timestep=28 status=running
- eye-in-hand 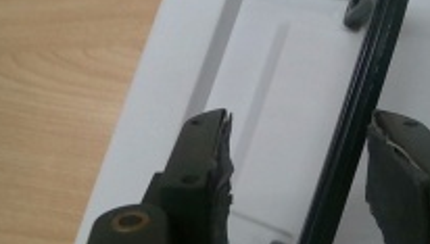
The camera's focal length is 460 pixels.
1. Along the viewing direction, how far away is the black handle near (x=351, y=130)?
10.5 cm
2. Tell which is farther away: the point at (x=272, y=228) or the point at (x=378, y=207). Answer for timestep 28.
the point at (x=272, y=228)
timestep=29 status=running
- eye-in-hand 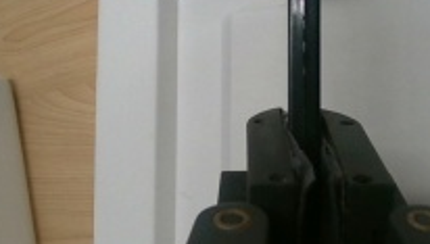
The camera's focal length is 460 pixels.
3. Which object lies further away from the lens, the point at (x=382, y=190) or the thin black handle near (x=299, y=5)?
the thin black handle near (x=299, y=5)
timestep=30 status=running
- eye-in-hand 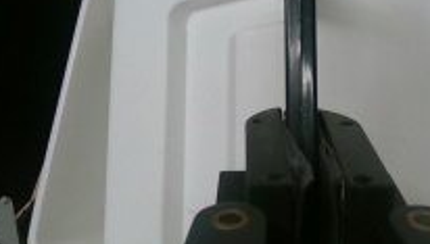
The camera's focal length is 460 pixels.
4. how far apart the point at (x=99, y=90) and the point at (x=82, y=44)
3.8 cm
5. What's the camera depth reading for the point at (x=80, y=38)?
36.8 cm
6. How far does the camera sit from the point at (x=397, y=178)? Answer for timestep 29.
17.2 cm
